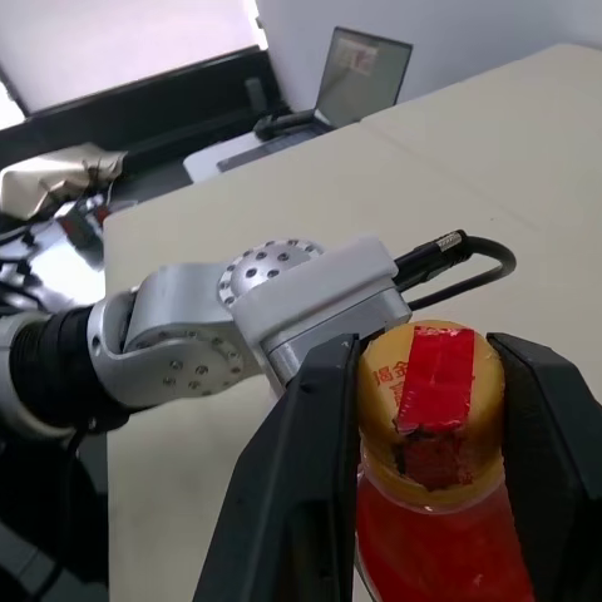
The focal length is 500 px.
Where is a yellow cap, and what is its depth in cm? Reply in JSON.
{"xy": [429, 378], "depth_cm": 8.5}
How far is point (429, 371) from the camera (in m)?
0.09
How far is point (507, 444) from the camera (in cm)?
8.6
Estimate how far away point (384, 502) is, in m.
0.10
